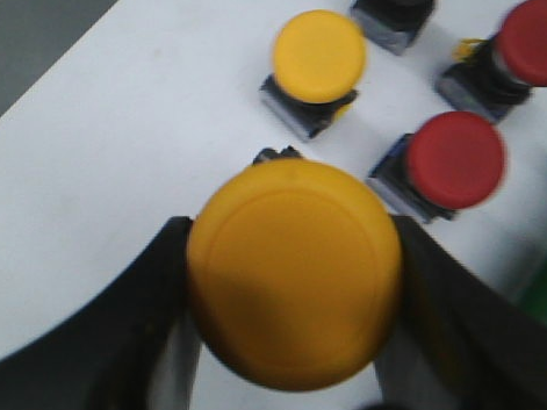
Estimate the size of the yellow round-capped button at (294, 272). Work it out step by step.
Real size ~ 4.0 cm
Edge pixels: (294, 159), (294, 389)
Apparent size = 389 - 159 = 230 px
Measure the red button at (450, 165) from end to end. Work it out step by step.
Real size ~ 3.8 cm
Edge pixels: (422, 194), (491, 125)
Apparent size = sqrt((491 - 422)**2 + (194 - 125)**2) = 98 px
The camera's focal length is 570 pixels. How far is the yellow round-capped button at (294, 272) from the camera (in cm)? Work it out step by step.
Distance = focal length * real size / apparent size = 570 * 4.0 / 230 = 9.9 cm
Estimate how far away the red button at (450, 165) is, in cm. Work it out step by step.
Distance = focal length * real size / apparent size = 570 * 3.8 / 98 = 22.1 cm
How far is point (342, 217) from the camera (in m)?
0.10
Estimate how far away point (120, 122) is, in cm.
28.9
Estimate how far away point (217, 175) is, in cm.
28.5
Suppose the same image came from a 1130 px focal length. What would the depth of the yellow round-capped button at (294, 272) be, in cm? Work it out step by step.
Distance = focal length * real size / apparent size = 1130 * 4.0 / 230 = 19.7 cm
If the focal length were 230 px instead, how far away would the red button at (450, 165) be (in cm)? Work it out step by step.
Distance = focal length * real size / apparent size = 230 * 3.8 / 98 = 8.9 cm
